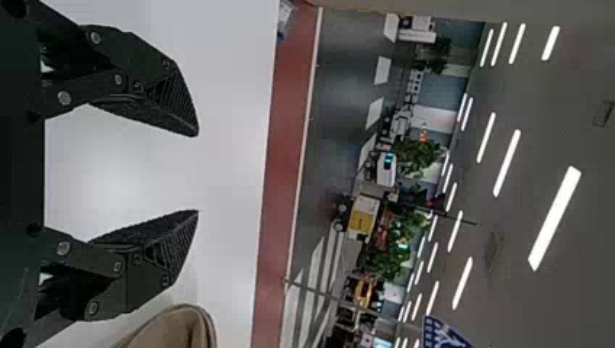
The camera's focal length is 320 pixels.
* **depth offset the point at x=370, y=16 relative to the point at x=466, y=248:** -2.2 m
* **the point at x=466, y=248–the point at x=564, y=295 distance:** 4.2 m
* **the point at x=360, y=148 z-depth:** 6.6 m
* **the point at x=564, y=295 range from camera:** 3.0 m
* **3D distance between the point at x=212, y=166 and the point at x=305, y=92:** 2.7 m
